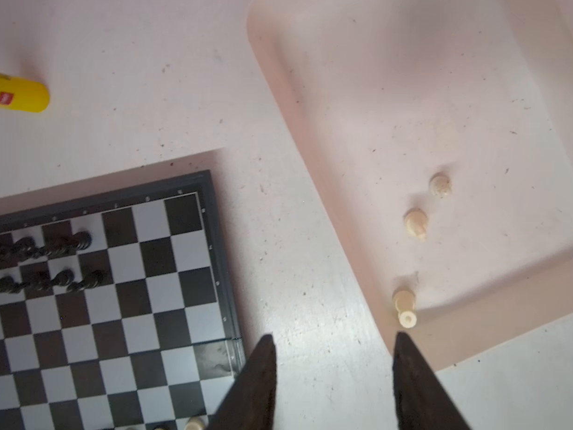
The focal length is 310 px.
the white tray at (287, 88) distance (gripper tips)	7 inches.
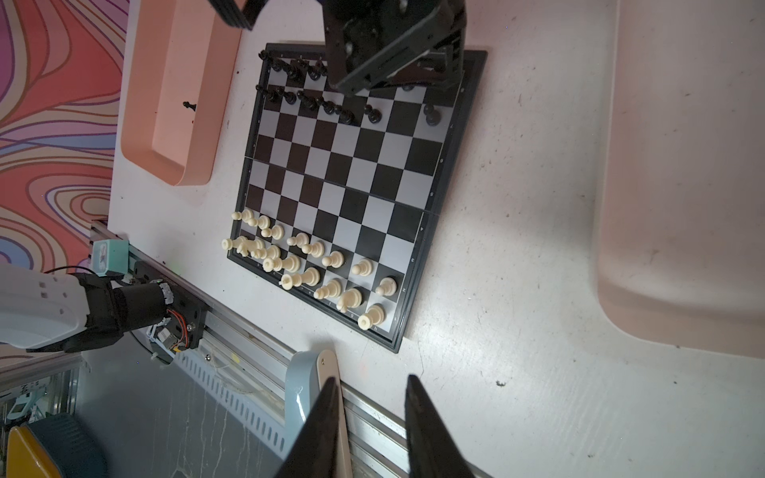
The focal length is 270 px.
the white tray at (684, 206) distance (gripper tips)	9 inches.
